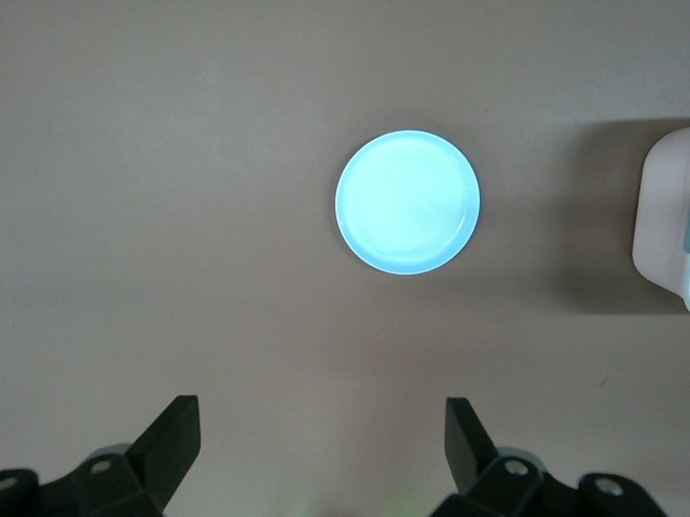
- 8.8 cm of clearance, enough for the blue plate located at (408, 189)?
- No.
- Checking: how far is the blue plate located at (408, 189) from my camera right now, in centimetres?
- Estimated at 54.9 cm.
